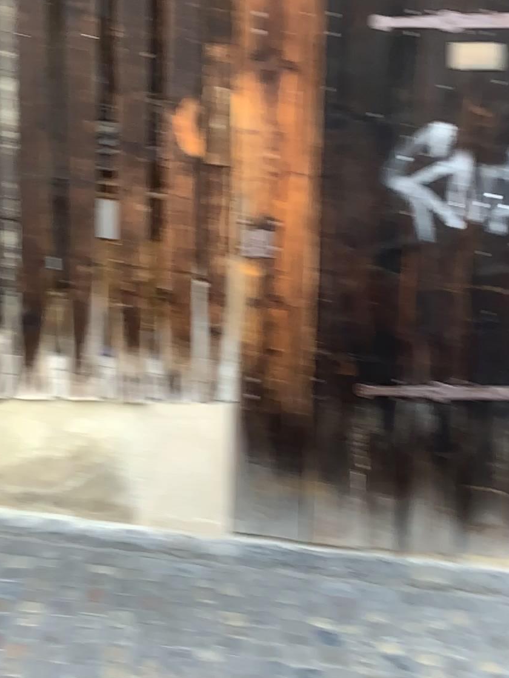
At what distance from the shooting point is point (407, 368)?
3.75 meters

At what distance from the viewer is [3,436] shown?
3822mm

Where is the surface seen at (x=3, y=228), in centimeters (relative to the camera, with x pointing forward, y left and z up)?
(366, 96, 42)

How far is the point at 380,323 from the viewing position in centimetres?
372

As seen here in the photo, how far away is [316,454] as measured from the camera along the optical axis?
12.5ft

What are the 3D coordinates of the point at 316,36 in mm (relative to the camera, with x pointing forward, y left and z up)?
(3489, -229, 1106)

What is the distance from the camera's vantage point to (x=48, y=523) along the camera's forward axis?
3.81m

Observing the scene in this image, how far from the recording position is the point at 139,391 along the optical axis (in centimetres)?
378

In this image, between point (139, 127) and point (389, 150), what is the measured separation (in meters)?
0.94

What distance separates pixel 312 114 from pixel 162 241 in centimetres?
74

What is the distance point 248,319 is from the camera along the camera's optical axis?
12.2 feet

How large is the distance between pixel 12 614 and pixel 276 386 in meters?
1.27

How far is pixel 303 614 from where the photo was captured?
11.2 ft

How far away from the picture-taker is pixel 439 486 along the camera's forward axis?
385 centimetres

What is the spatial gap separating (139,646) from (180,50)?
2.07 m

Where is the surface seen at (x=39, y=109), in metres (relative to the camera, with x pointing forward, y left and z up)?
(3.56, 0.80, 0.86)
